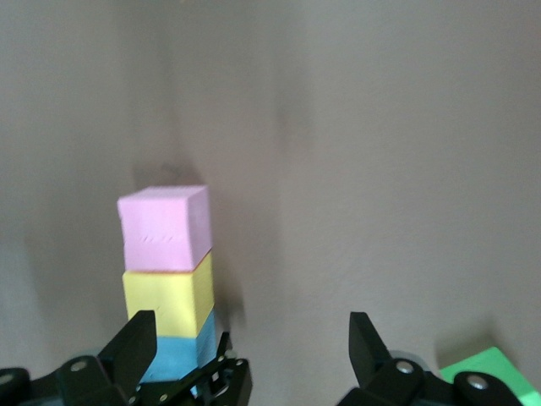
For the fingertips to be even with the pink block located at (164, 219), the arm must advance 10.9 cm.
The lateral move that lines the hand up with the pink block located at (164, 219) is 7.9 cm left.
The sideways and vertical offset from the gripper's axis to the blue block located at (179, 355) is 7.4 cm left and 8.3 cm down.
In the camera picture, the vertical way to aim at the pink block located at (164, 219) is up.
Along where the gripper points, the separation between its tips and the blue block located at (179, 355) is 12.1 cm.
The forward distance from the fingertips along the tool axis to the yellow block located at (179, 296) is 11.5 cm.
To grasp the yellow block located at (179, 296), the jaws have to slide left.
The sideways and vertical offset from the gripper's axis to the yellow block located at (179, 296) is 7.0 cm left and 2.5 cm down.
